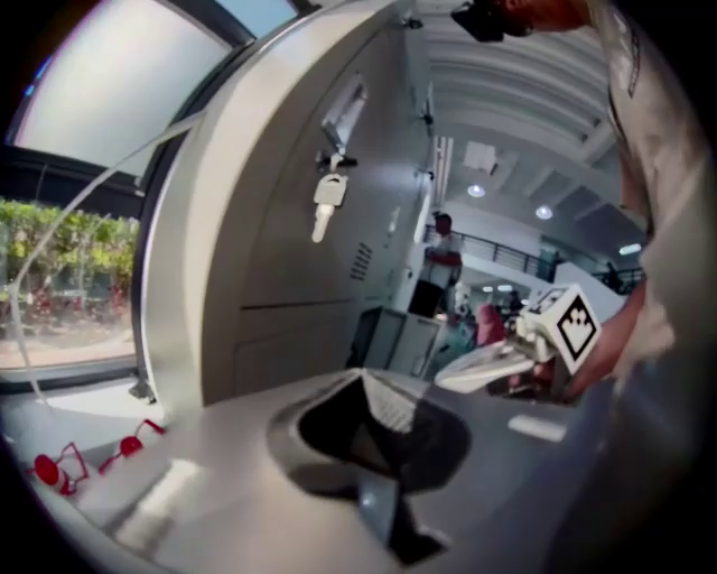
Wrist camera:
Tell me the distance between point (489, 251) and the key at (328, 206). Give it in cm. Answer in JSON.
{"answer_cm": 727.4}
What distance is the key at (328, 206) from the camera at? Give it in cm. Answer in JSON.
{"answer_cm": 11.6}
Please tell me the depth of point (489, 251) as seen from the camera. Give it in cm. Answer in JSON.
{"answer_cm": 534.9}
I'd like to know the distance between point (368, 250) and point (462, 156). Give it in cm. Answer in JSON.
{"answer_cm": 597.7}
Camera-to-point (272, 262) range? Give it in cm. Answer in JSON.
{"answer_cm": 12.5}
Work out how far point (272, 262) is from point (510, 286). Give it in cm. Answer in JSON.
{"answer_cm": 728.9}
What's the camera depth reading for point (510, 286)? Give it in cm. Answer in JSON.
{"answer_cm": 489.4}
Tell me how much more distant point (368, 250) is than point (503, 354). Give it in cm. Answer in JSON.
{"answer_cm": 15.0}
